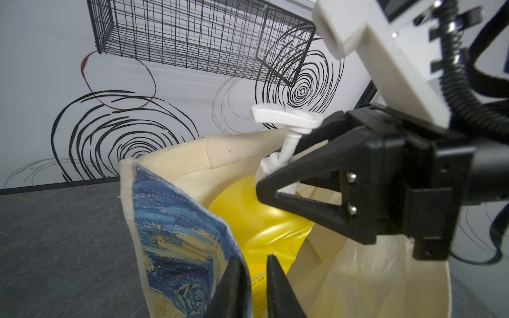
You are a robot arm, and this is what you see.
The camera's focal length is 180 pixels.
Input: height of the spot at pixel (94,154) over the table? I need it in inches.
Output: Approximately 1.6 in.
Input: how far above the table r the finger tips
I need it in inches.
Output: Approximately 11.0 in.
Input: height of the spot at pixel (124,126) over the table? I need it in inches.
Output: Approximately 4.3 in.
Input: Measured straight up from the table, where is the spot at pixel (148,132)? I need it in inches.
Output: Approximately 3.7 in.
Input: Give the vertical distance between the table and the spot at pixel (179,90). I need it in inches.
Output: Approximately 7.8 in.
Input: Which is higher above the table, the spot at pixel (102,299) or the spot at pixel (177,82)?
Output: The spot at pixel (177,82).
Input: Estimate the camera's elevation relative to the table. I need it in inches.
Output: Approximately 14.7 in.
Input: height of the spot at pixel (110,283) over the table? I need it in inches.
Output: Approximately 0.0 in.
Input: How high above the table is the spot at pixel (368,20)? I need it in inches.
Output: Approximately 15.2 in.
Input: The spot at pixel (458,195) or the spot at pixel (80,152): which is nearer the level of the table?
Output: The spot at pixel (80,152).
